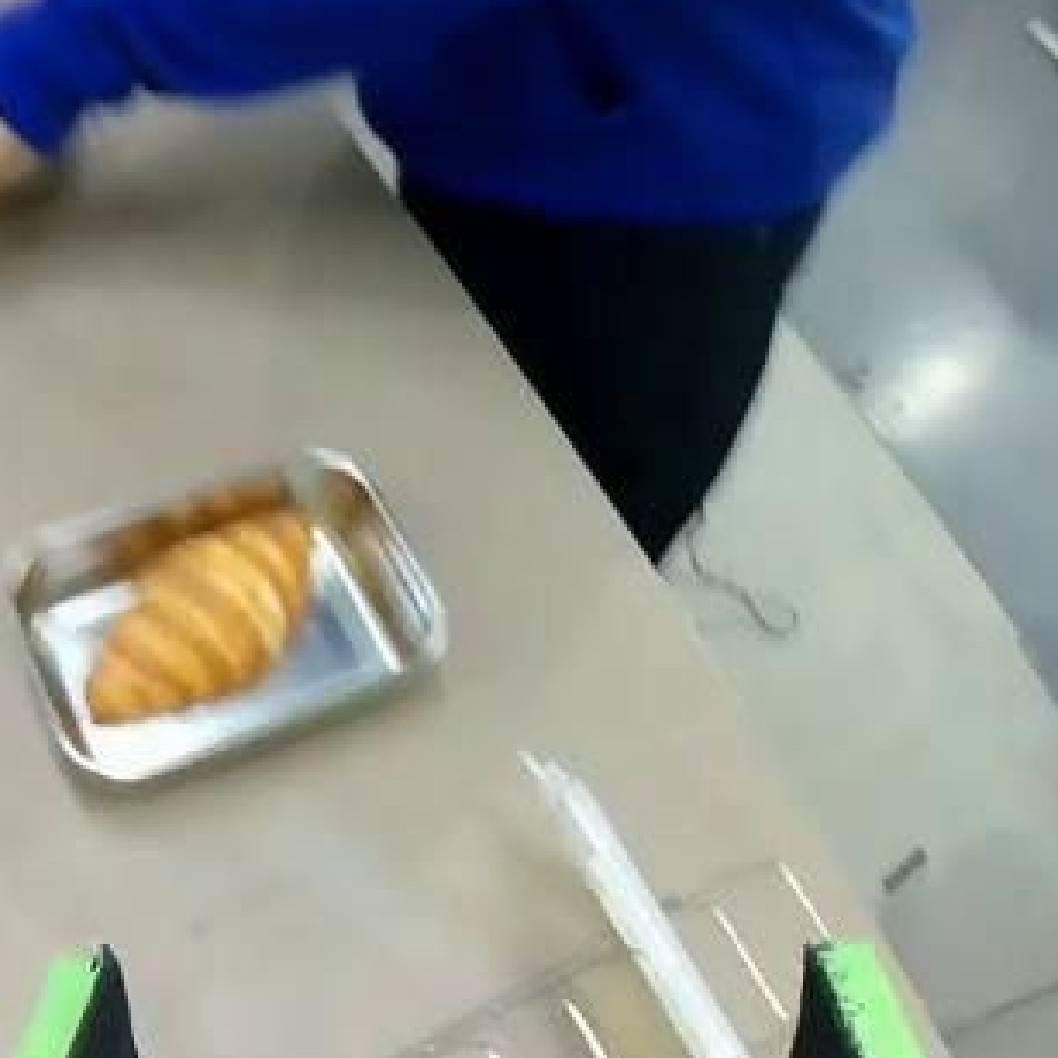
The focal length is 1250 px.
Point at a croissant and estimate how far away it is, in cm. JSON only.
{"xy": [198, 615], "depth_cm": 57.4}
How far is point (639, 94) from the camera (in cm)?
63.6
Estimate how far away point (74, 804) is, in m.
0.560
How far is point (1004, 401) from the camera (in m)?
2.042
